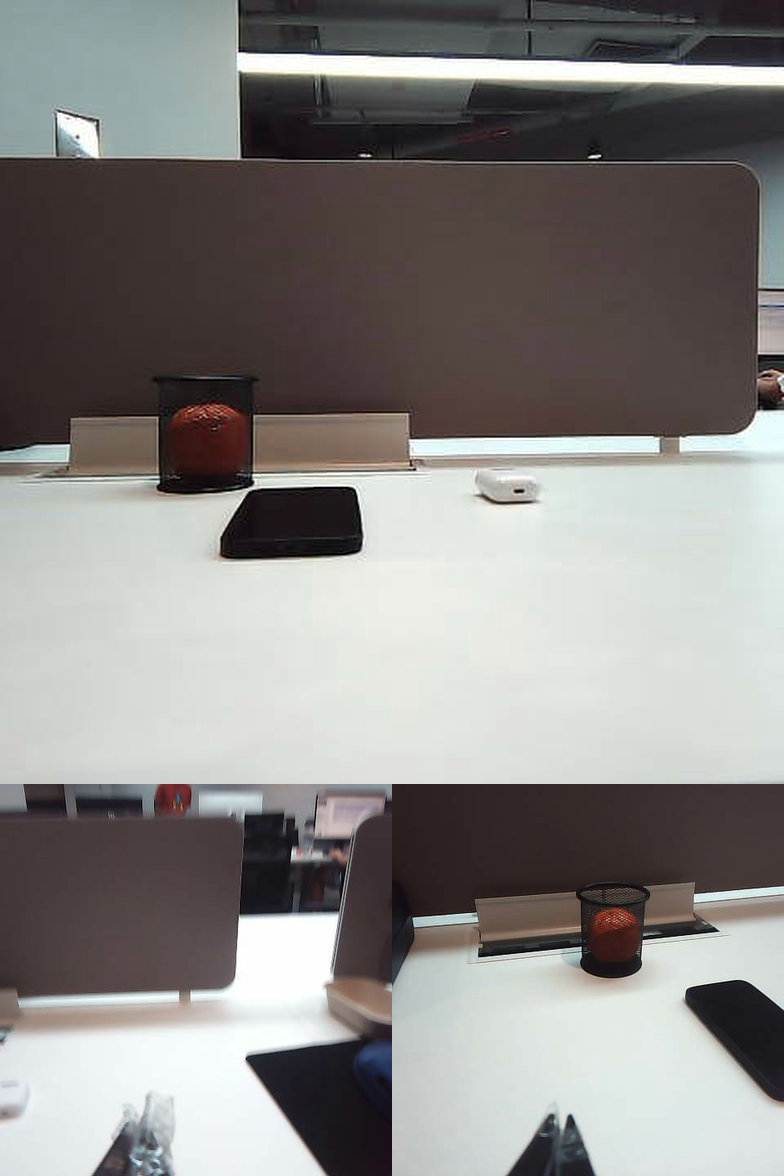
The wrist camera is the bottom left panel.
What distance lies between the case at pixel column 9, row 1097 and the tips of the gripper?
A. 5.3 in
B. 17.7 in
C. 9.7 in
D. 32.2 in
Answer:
B
